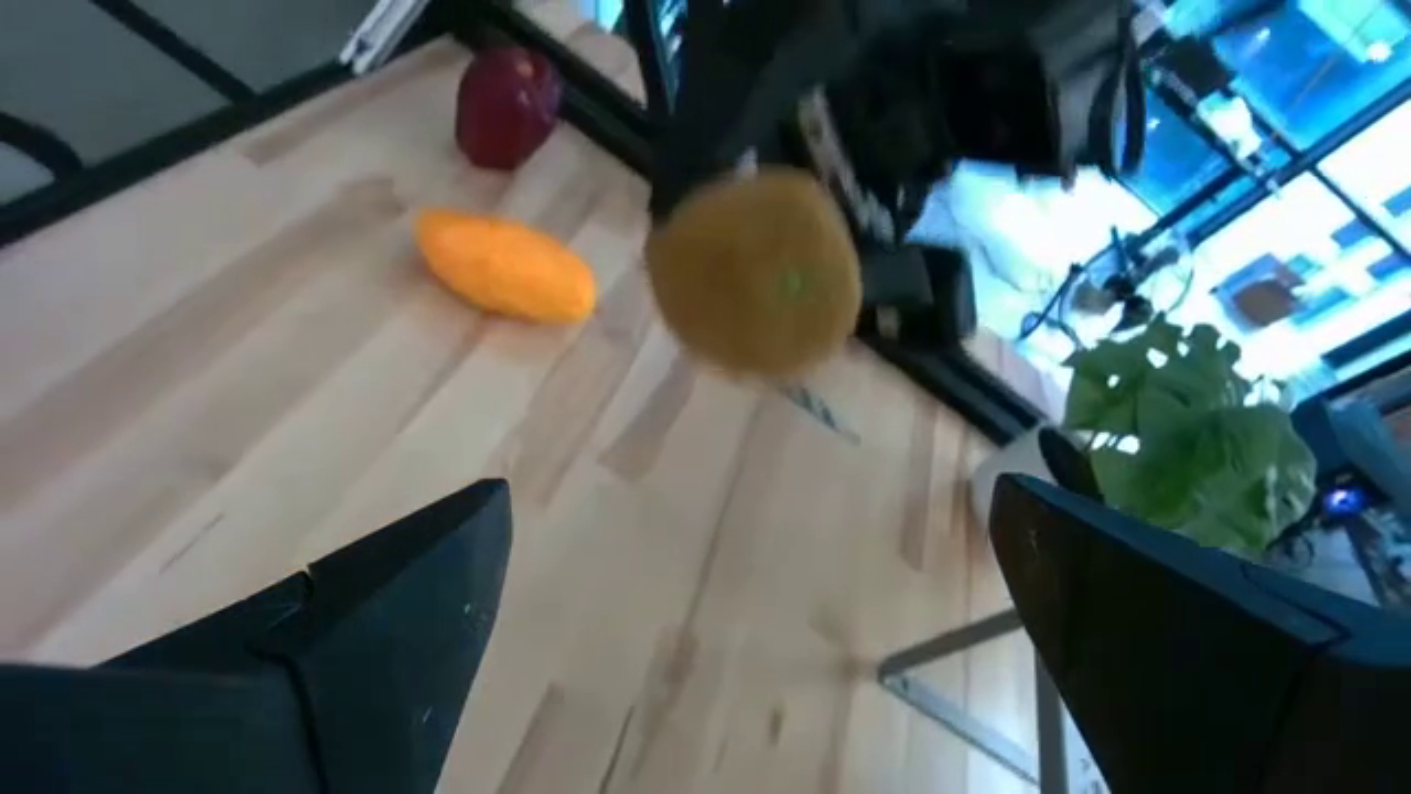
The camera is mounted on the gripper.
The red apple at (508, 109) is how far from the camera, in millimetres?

477mm.

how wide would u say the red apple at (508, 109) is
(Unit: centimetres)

Approximately 6.8cm.

